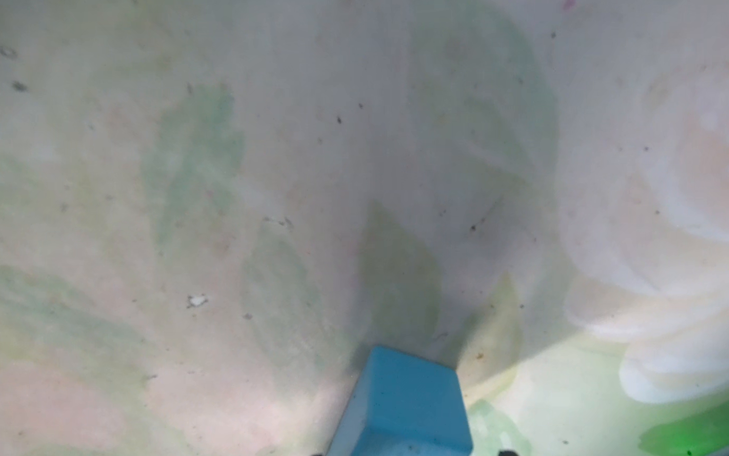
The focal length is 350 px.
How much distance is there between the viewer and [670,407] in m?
0.106

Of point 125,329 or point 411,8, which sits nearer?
point 411,8

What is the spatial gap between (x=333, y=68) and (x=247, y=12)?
0.063 feet

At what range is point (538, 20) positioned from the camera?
7.4 centimetres

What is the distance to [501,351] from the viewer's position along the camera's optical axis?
0.103m

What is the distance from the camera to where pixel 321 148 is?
0.086 meters

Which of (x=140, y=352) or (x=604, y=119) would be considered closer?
(x=604, y=119)

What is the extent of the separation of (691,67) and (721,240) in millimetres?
45

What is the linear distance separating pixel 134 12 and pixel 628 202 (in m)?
0.118

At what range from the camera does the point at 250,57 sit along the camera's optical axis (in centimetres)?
8.1

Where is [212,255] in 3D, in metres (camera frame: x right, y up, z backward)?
(-0.039, -0.007, -0.098)

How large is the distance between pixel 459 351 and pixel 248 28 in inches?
3.67

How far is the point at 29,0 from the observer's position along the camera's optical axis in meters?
0.082

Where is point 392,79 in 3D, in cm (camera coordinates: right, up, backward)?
(0.7, 3.0, -8.0)

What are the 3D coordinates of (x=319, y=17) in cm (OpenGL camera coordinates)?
(-0.8, 4.0, -7.8)

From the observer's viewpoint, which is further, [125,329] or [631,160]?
[125,329]

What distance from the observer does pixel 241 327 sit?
105mm

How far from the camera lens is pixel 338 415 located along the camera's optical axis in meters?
0.115

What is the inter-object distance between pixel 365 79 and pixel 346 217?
3.0 centimetres

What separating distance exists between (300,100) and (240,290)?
50 mm

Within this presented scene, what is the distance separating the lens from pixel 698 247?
3.43 inches
